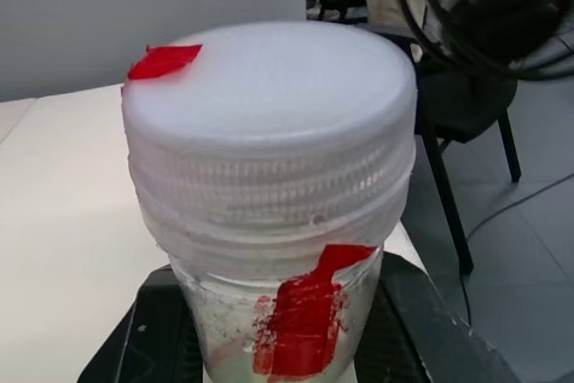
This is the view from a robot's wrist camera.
**Question:** Is the white cap located at (295, 119) more than 2 cm wide, edge to edge? Write 1 for yes and 0 for no.
**Answer:** 1

**Question:** The white cap located at (295, 119) — depth? No need to be exact.
**Answer:** 5 cm

